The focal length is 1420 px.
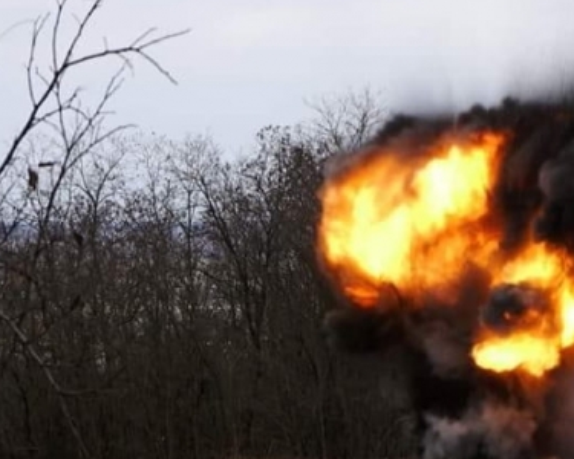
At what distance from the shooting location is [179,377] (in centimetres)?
4564

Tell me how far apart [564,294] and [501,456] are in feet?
12.1

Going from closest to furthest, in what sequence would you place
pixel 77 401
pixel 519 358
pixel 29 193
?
pixel 29 193 < pixel 519 358 < pixel 77 401

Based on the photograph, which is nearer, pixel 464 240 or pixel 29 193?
pixel 29 193

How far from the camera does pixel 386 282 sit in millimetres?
31852

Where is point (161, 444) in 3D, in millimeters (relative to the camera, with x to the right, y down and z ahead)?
(-3781, 6536, 43873)

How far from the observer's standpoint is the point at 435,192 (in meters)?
31.0

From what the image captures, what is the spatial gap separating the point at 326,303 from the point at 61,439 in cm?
859

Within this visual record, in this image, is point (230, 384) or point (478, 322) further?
point (230, 384)

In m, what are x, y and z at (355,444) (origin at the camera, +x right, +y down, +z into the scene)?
(2.11, 6.57, 43.46)

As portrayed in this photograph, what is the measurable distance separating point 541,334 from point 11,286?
2462cm

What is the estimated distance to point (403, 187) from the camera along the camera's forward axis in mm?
30790

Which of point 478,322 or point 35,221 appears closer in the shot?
point 35,221

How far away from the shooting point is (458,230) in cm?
3126

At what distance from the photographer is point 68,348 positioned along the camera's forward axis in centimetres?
727

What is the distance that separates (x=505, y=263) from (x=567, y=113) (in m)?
3.59

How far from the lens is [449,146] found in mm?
31366

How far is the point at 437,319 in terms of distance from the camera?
103 ft

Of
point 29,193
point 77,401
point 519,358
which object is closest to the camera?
point 29,193

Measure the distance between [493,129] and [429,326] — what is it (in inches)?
183

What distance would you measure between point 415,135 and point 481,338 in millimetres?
4787

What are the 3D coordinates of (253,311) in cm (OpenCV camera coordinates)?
(-111, 275, 4813)

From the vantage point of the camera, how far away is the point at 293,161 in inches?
1806
